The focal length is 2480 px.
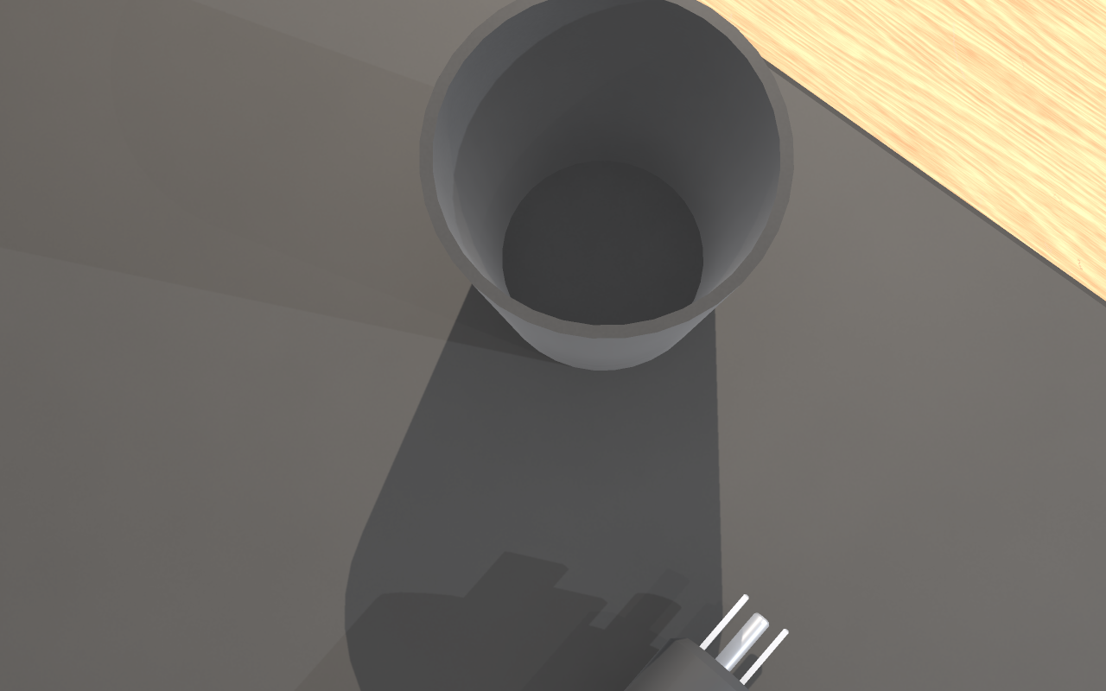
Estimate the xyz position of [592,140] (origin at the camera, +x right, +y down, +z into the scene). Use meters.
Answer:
(0.010, -0.053, 0.638)

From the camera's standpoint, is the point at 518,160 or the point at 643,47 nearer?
the point at 643,47

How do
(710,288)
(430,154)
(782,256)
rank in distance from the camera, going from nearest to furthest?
(430,154)
(710,288)
(782,256)

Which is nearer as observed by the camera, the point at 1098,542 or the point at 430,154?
the point at 430,154

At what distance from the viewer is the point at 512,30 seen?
0.56 metres

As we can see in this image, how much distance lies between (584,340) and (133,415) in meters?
0.15

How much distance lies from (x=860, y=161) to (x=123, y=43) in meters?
0.20

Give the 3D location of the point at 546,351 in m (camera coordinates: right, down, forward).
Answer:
(-0.002, 0.001, 0.622)

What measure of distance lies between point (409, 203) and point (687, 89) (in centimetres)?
9.4

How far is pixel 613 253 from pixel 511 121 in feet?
0.19

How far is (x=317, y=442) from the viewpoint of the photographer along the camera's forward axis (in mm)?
640

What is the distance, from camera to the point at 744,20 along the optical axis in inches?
55.83

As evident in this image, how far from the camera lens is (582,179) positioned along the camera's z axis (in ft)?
2.13

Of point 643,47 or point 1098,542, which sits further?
point 1098,542

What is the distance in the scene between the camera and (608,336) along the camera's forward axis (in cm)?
54.3

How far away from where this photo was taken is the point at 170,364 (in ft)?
2.12

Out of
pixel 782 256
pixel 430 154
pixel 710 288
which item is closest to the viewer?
pixel 430 154

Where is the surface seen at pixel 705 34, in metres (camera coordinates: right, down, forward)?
(0.035, -0.071, 0.563)

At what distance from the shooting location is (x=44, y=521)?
0.64 m

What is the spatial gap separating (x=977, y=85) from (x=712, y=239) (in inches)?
31.95

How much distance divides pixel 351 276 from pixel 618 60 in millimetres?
101

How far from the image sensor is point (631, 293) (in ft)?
2.11

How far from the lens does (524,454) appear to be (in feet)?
2.10
